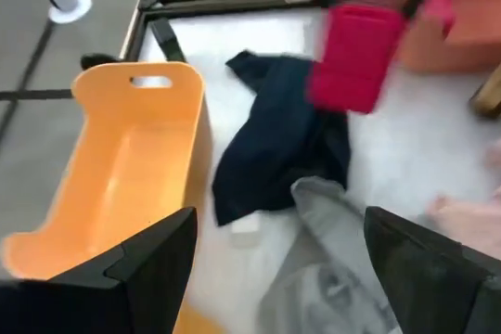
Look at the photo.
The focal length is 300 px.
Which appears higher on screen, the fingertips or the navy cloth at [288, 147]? The navy cloth at [288, 147] is higher in the photo.
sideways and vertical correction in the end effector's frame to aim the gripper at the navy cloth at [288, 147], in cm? It's 3.2 cm right and 5.6 cm down.
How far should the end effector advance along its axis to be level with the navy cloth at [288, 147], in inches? Estimated 11.9 in.
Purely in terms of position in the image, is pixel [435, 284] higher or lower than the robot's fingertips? In the image, pixel [435, 284] appears lower than the robot's fingertips.
